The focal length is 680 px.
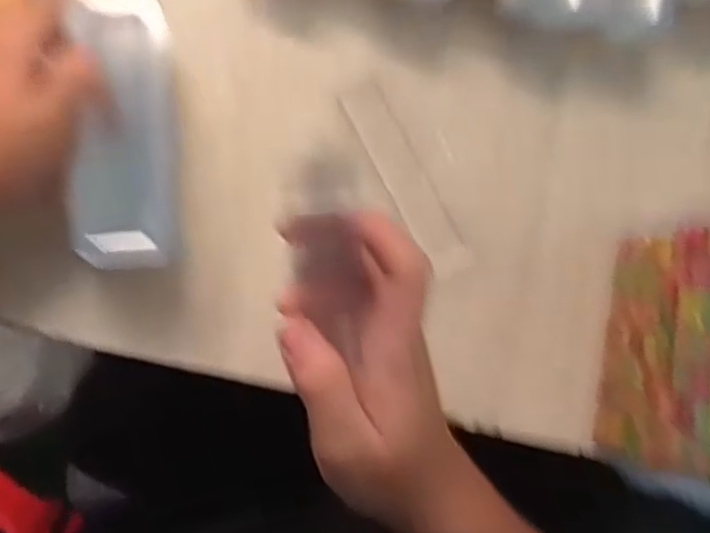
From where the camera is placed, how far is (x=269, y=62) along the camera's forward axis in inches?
15.76

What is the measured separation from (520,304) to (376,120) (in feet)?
0.46

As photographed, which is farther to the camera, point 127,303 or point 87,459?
point 87,459

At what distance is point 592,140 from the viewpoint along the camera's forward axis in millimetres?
425

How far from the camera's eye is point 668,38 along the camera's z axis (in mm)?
425

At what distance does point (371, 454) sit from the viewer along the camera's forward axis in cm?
28.3

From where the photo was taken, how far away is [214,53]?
0.40m

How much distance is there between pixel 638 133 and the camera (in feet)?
1.42

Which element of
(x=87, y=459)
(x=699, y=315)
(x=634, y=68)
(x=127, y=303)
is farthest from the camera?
(x=87, y=459)

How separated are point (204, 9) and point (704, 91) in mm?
322

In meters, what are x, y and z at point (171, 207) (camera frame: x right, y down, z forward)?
(-0.102, -0.033, 0.370)

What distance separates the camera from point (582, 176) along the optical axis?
1.402 ft

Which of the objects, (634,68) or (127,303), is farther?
(634,68)

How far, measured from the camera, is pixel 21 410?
0.82 metres

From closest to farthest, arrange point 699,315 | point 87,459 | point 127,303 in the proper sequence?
point 699,315, point 127,303, point 87,459

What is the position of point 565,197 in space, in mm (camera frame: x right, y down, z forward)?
(130, -43, 424)

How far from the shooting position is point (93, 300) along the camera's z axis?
37.9 centimetres

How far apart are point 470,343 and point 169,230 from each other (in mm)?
185

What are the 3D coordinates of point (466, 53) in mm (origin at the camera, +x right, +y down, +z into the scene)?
(68, -130, 410)

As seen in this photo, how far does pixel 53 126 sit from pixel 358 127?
0.17 m

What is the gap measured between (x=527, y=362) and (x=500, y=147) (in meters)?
0.13

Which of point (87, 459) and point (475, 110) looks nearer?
point (475, 110)

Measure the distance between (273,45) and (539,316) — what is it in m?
0.23
